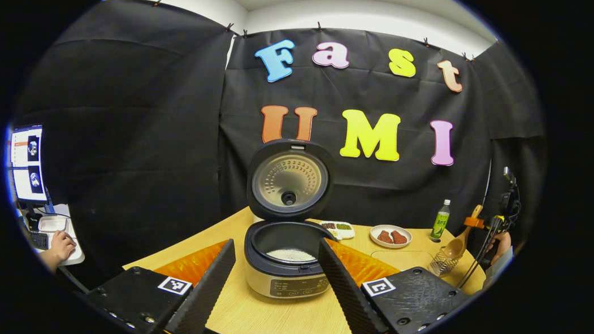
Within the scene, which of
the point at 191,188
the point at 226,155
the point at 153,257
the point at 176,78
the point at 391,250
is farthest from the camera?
the point at 226,155

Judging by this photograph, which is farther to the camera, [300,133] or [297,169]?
[300,133]

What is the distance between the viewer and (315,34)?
35.47 inches

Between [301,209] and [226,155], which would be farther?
[226,155]

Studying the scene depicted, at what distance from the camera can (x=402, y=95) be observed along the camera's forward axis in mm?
872

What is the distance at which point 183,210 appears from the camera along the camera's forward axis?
83.3 centimetres

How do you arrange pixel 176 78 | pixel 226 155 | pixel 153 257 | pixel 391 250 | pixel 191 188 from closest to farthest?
pixel 153 257
pixel 391 250
pixel 176 78
pixel 191 188
pixel 226 155

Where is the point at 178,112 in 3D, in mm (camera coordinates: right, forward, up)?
(-606, 741, 320)

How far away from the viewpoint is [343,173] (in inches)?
38.38

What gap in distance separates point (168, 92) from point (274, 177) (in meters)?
0.771

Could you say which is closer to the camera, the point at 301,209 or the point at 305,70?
the point at 301,209

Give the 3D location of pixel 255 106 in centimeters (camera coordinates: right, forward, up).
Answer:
(-24.7, 100.7, 41.4)

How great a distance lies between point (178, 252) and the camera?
39.9 centimetres

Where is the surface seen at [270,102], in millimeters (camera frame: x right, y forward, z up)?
(-154, 1005, 437)

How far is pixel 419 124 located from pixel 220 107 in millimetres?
1215

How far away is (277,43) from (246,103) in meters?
0.542

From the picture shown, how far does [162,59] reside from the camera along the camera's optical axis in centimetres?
55.3

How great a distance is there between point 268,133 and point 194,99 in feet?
1.598

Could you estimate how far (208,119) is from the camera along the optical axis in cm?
92.7

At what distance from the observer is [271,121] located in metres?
1.010

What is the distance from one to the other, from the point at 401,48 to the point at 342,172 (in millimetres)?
1055

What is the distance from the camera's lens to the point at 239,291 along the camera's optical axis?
0.316m

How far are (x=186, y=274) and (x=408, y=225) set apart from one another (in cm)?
118.0
